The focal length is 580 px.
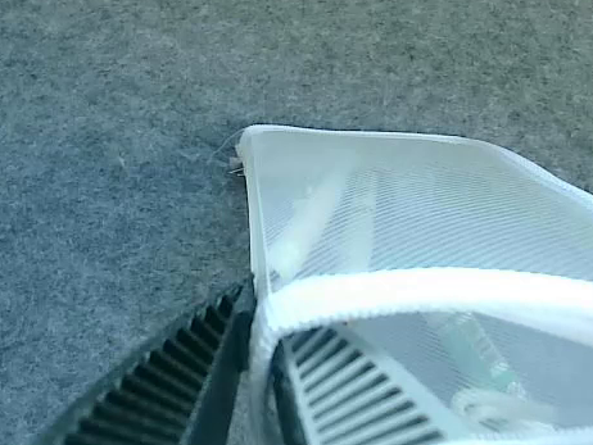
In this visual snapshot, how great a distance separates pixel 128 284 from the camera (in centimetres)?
27.0

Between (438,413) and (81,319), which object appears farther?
(81,319)

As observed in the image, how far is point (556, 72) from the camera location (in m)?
0.329

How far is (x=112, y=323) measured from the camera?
0.861 feet

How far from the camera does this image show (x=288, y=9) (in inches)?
13.28

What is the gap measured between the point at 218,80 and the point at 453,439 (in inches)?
10.39

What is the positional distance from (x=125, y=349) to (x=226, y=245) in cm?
6.6

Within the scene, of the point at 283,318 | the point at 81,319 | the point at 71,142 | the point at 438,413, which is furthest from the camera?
the point at 71,142

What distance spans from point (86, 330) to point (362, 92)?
187 mm

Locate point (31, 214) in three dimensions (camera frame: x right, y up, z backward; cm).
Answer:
(-13.0, 0.4, -28.0)

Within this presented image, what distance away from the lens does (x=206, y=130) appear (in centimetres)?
30.4

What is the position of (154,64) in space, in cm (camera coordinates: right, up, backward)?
(-7.9, 8.8, -31.9)

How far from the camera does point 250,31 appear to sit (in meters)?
0.330

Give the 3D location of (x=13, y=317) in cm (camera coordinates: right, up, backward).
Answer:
(-12.9, -4.3, -26.1)

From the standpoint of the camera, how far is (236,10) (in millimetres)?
335

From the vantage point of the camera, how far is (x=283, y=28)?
332 mm

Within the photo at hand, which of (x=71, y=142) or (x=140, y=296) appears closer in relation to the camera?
(x=140, y=296)

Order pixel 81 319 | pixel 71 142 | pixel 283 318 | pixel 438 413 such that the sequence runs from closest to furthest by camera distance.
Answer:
pixel 438 413 → pixel 283 318 → pixel 81 319 → pixel 71 142

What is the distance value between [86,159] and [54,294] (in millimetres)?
71

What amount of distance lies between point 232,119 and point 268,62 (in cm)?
4.3

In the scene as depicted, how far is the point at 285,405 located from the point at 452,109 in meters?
0.248

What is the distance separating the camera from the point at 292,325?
0.113m

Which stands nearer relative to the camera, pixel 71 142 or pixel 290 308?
pixel 290 308
